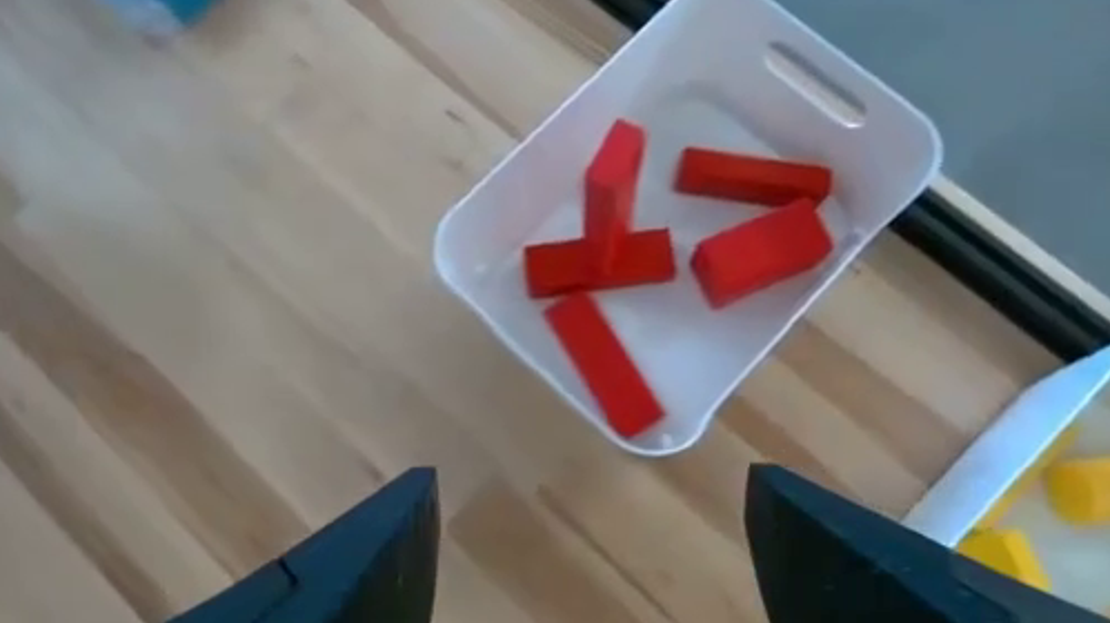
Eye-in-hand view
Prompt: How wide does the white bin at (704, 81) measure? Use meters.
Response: 0.205 m

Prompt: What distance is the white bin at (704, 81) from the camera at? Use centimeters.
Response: 39.4 cm

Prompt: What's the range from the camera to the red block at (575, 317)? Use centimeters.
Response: 36.4 cm

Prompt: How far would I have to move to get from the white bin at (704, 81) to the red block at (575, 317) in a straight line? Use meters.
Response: 0.153 m

